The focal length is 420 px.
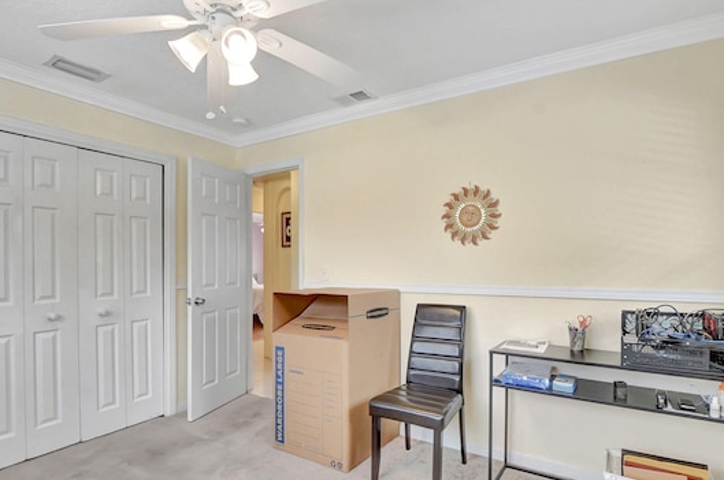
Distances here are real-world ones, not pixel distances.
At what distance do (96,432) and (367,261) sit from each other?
231cm

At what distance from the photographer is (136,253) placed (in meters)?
3.31

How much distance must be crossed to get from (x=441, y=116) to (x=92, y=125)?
8.16ft

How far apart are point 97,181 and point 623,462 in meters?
3.71

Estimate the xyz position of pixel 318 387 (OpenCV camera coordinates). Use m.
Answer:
(-0.27, 0.93, 2.62)

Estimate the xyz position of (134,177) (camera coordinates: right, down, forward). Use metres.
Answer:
(-1.76, -0.49, 3.33)

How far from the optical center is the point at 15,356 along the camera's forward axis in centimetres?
265

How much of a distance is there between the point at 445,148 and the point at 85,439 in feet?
10.6

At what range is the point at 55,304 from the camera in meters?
2.85

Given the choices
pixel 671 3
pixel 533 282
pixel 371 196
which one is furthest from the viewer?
pixel 371 196

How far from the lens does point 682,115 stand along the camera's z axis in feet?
7.15

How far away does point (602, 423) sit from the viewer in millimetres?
2291

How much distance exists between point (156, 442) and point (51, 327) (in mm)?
1049

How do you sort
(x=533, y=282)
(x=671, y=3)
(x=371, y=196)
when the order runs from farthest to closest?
(x=371, y=196) → (x=533, y=282) → (x=671, y=3)

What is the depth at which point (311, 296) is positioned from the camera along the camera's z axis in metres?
2.96

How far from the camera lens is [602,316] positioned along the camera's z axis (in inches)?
91.0

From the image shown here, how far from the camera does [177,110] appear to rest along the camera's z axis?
343 cm

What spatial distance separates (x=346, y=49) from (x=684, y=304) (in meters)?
2.29

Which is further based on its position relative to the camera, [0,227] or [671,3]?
[0,227]

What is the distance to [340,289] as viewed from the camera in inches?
126

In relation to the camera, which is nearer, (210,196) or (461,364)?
(461,364)

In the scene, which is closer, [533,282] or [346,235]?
[533,282]

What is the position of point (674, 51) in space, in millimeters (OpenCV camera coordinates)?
(1643, -992, 2204)
